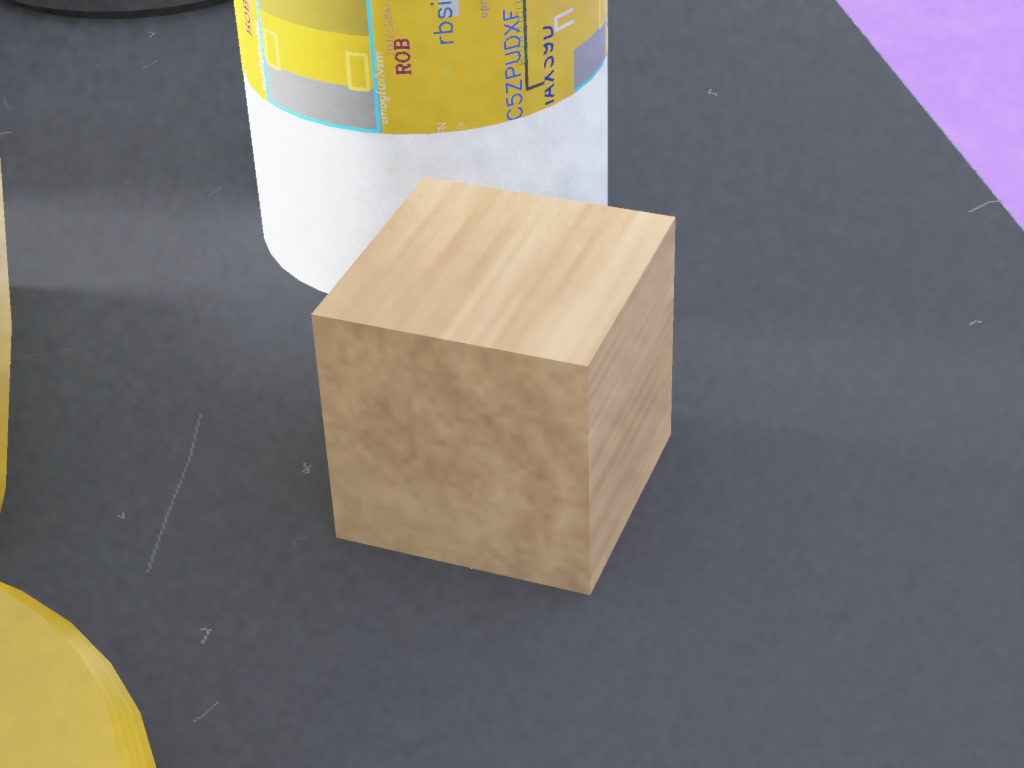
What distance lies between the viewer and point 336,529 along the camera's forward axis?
0.325m

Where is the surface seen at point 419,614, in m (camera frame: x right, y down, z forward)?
(-0.015, 0.038, 0.310)

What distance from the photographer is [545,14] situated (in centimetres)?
35.7

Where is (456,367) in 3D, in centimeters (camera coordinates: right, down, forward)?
(-0.9, -0.3, 29.5)

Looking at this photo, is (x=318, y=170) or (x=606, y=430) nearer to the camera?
(x=606, y=430)

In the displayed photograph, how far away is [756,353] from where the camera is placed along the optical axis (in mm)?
368

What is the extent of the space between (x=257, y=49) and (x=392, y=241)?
0.240 ft

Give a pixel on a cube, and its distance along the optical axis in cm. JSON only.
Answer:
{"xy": [499, 380], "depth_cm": 29.3}

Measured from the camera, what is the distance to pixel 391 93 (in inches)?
14.04

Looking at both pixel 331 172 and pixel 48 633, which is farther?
pixel 331 172

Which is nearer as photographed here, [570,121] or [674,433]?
[674,433]

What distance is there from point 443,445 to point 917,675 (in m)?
0.083

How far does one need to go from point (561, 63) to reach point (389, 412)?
0.312 ft

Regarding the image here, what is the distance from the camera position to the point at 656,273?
0.315m

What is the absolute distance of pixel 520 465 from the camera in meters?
0.302

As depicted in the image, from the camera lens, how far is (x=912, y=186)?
1.374 feet

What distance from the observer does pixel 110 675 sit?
10.03 inches

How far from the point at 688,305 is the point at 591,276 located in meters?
0.080
